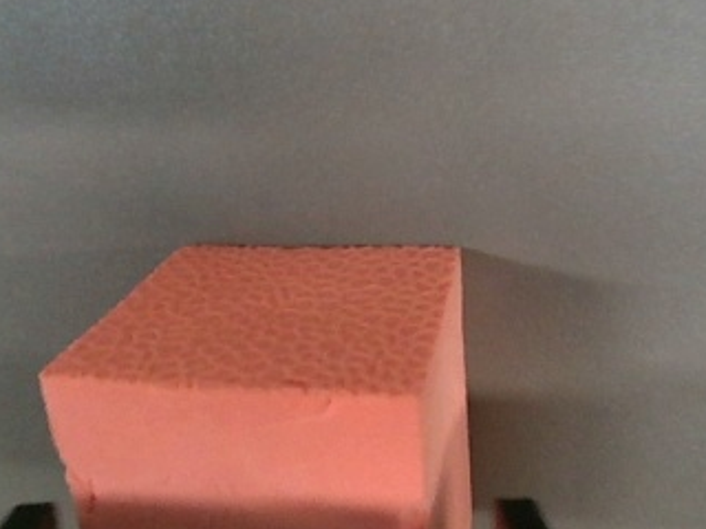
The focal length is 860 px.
depth to the spot at (248, 109) (centimetres) = 16.9
depth reading for the spot at (157, 336) (centimetres) = 14.0
viewer distance to the orange block at (263, 501) (centimetres) = 12.8
depth to the spot at (290, 441) (centimetres) = 12.3
camera depth of the spot at (279, 230) (centimetres) = 17.6
the spot at (453, 366) distance from lens (centimetres) = 15.6
viewer distance to the spot at (557, 76) (centimetres) = 15.4
distance from camera to the spot at (285, 214) (centimetres) = 17.4
